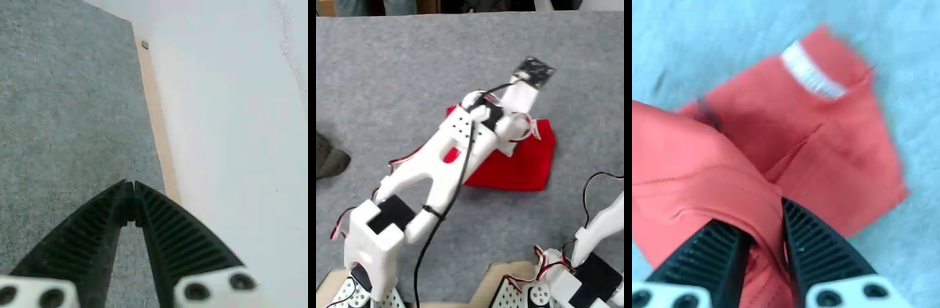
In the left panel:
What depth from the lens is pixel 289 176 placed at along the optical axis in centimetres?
34.8

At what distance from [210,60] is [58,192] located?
28.6 centimetres

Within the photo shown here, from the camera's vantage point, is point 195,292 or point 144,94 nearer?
point 195,292

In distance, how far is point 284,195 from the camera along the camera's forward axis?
0.353 meters

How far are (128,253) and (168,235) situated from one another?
0.959 feet

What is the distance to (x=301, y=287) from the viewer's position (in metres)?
0.339

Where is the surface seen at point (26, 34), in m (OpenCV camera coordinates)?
(-0.157, -0.147, 0.357)

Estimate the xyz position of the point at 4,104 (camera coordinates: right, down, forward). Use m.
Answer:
(-0.162, -0.054, 0.315)

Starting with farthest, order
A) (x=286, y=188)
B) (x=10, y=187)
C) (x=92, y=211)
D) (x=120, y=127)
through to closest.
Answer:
(x=120, y=127)
(x=286, y=188)
(x=10, y=187)
(x=92, y=211)

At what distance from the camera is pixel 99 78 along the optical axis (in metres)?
0.419

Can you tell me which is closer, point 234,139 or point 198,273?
point 198,273

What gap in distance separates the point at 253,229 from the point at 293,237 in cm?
5.0

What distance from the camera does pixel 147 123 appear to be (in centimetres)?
46.3

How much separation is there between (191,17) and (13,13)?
25.8 cm

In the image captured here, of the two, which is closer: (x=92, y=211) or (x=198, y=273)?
(x=198, y=273)

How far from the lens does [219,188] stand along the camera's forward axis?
16.52 inches

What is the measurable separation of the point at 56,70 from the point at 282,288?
0.389 meters

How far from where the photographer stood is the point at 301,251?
338 millimetres

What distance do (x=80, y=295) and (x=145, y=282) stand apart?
0.325 m

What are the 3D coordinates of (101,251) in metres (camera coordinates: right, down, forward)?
(-0.017, 0.031, 0.093)

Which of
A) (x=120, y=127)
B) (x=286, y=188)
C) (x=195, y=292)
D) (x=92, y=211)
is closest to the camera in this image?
(x=195, y=292)

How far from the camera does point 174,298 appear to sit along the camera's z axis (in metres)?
0.075

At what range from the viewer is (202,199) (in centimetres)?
43.9
